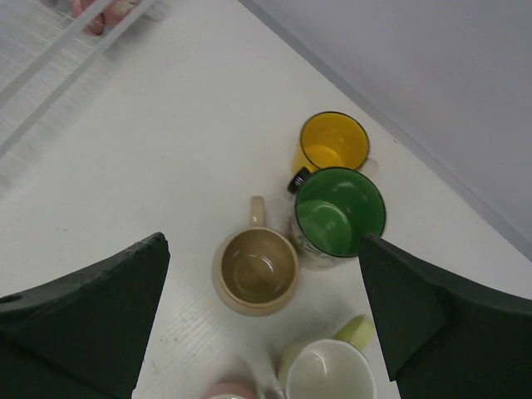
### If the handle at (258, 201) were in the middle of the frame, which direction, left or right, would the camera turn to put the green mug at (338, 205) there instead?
right

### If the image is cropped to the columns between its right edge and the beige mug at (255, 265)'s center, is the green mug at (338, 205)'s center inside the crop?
yes

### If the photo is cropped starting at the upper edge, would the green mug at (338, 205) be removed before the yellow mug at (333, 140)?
no

